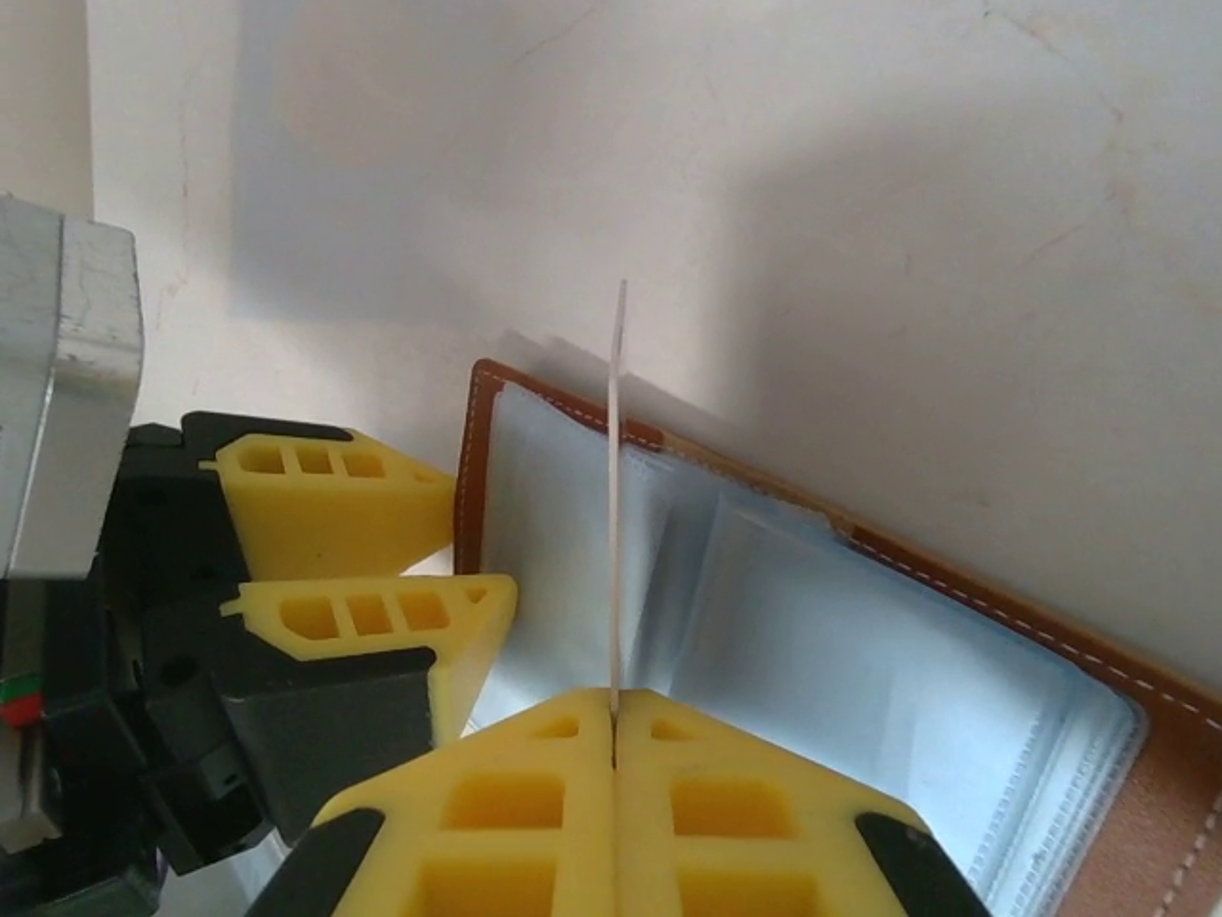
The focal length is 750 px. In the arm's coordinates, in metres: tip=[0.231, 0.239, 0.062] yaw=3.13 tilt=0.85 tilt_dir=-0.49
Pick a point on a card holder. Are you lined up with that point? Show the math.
Card holder: at (860, 652)
Spot straight below the gripper: (811, 637)
Offset right in the picture ≈ 0.009 m
Offset up in the picture ≈ 0.000 m
Picture right, in the arm's axes = (cos(yaw), sin(yaw)) = (cos(3.13), sin(3.13)) = (-1.000, 0.012)
Picture up, in the arm's axes = (-sin(yaw), cos(yaw)) = (-0.012, -1.000)
Move = offset right * picture right + offset up * picture up = 0.009 * (-1.000, 0.012) + 0.000 * (-0.012, -1.000) = (-0.009, 0.000) m
Target = tip + move = (0.231, 0.239) + (-0.009, 0.000) = (0.222, 0.239) m
Distance to move = sqrt((-0.009)^2 + 0.000^2) = 0.009 m
Lined up (within 0.02 m)? 0.009 < 0.02, so yes
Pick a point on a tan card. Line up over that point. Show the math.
Tan card: at (615, 497)
Spot straight below the gripper: (811, 637)
Offset right in the picture ≈ -0.041 m
Offset up in the picture ≈ 0.020 m
Picture right, in the arm's axes = (cos(yaw), sin(yaw)) = (cos(3.13), sin(3.13)) = (-1.000, 0.012)
Picture up, in the arm's axes = (-sin(yaw), cos(yaw)) = (-0.012, -1.000)
Move = offset right * picture right + offset up * picture up = -0.041 * (-1.000, 0.012) + 0.020 * (-0.012, -1.000) = (0.041, -0.020) m
Target = tip + move = (0.231, 0.239) + (0.041, -0.020) = (0.272, 0.219) m
Distance to move = sqrt(0.041^2 + (-0.020)^2) = 0.046 m
Lined up before moving (within 0.02 m)? 0.046 >= 0.02, so no
